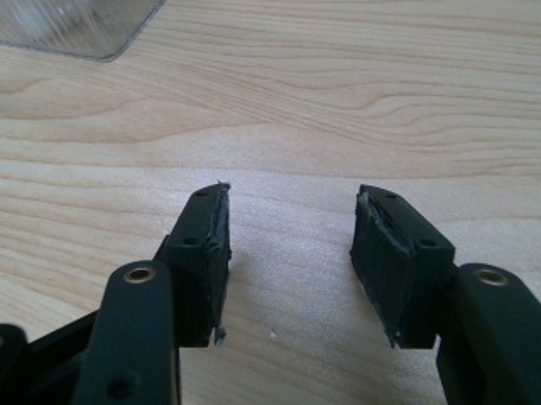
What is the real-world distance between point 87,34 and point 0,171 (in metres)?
0.069

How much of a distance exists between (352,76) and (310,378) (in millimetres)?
114

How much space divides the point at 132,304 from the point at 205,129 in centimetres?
9.4

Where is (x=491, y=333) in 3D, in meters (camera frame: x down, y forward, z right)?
(0.020, 0.055, 0.033)

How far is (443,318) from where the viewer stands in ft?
0.231

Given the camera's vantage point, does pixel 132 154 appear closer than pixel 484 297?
No

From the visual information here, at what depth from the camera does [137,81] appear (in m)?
0.161

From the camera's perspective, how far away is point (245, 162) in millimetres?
133

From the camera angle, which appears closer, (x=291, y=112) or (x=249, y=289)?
(x=249, y=289)

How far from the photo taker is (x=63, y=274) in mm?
117

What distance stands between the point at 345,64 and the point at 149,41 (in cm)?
9.4

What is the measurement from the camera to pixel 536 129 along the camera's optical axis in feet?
0.424

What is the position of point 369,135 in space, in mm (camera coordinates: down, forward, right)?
(-24, 134, 36)

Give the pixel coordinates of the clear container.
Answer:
(58, 26)

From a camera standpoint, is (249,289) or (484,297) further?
(249,289)

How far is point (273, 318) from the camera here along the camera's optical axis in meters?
0.104

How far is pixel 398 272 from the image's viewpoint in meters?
0.074

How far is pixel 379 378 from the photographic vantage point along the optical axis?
9.4cm
